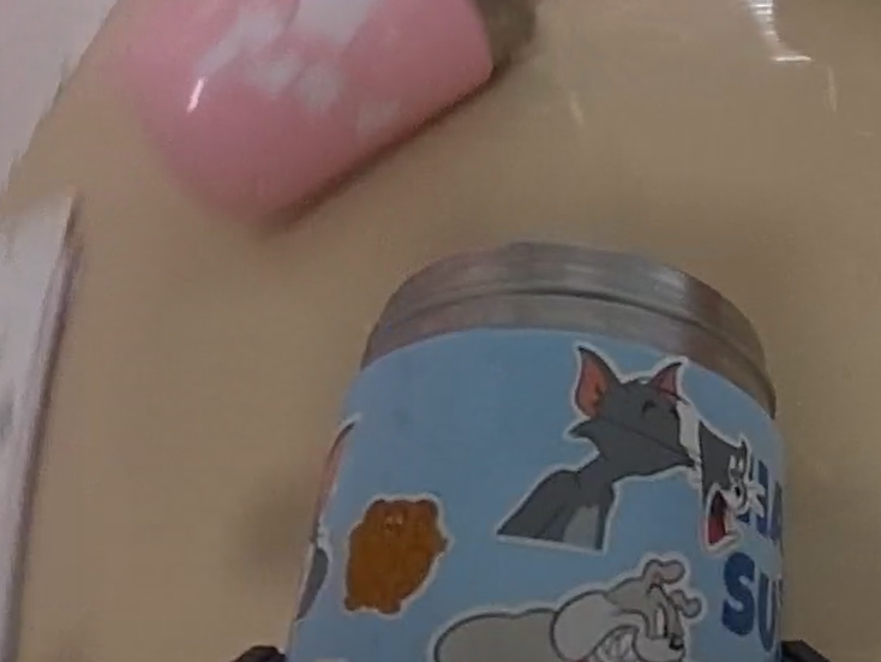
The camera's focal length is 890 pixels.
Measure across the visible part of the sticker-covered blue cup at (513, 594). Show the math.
Real size ≈ 6.4 cm
Endpoints: (306, 570), (778, 625)
Apparent size = √((778 - 306)² + (625 - 570)²) = 475 px
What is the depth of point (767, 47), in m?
0.262
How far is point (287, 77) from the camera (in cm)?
23.0
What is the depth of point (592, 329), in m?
0.118
